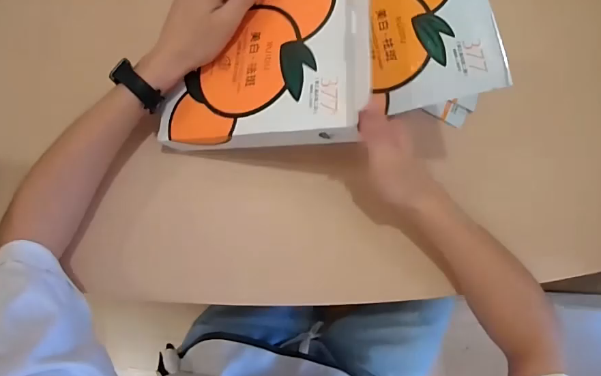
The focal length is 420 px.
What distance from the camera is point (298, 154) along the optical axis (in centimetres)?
37.3

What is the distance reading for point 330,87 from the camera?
32.2cm

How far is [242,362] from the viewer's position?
0.534 metres

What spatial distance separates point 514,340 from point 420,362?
0.253 metres

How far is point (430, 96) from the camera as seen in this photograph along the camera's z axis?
30.3cm

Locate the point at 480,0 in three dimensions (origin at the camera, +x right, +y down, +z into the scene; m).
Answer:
(0.137, -0.144, 0.280)

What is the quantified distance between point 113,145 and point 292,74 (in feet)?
0.590

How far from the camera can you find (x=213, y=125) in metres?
0.363

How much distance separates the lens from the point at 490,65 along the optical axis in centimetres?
27.8

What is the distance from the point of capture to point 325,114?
1.056 feet

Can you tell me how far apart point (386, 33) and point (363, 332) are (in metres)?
0.443

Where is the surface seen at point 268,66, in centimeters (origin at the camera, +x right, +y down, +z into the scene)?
(-2.9, -10.4, 35.0)

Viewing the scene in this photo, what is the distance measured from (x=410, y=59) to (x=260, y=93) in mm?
128

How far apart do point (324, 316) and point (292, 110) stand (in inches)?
19.43

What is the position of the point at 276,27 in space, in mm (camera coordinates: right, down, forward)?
(-24, -141, 352)

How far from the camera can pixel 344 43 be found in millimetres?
320

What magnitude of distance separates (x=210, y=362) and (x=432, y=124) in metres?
0.426

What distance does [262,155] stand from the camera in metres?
0.378
